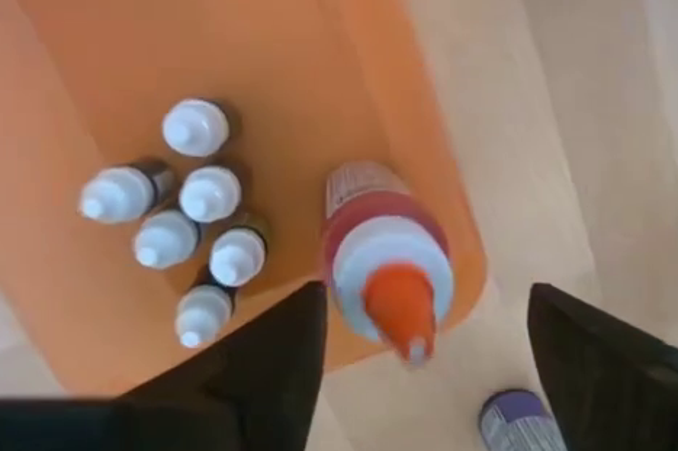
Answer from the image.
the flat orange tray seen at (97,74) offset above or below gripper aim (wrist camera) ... Up 5.1 cm
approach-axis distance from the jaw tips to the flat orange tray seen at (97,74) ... 8.5 cm
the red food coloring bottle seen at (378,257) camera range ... 9.8 cm
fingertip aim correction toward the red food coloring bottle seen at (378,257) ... Left 1.3 cm, up 1.7 cm
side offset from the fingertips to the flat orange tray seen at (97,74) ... Left 11.8 cm
